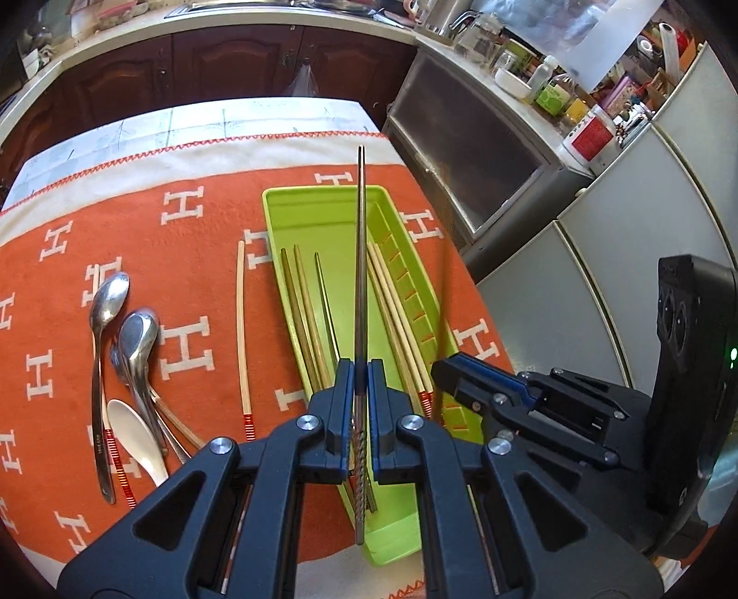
- Give me the range from the camera to the spot at pixel x=434, y=507.
- Roughly 4.8 cm.
- Assess if the spot at pixel x=212, y=253 is at a larger distance from the camera than the spot at pixel x=521, y=196. (yes/no)
- No.
- Work out which of the spot at pixel x=500, y=79 and the spot at pixel x=564, y=165 is closer to the camera.
- The spot at pixel x=564, y=165.
- What is the Euclidean distance between the spot at pixel x=564, y=165 and the spot at pixel x=405, y=204?
- Roughly 39.7 cm.
- Depth of the spot at pixel x=405, y=204 from the viewer?
- Roughly 33.6 cm.
- Please report the distance between the lens and the spot at pixel x=297, y=132.
- Roughly 34.0 cm.
- What is the distance between the spot at pixel x=297, y=132 and the spot at pixel x=212, y=253, measured point to point?
- Roughly 21.9 cm.
